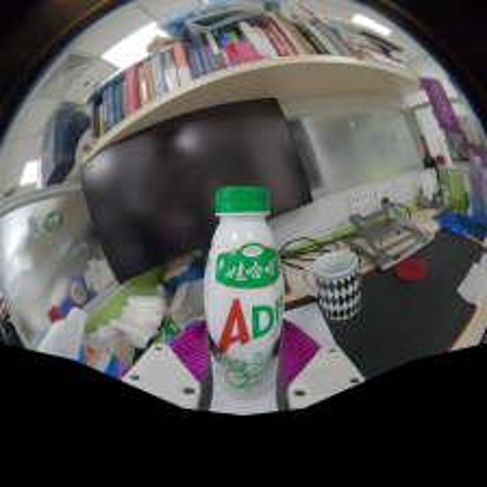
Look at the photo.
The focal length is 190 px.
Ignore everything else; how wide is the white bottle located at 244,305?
approx. 1.8 in
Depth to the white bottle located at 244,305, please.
approx. 3.9 in
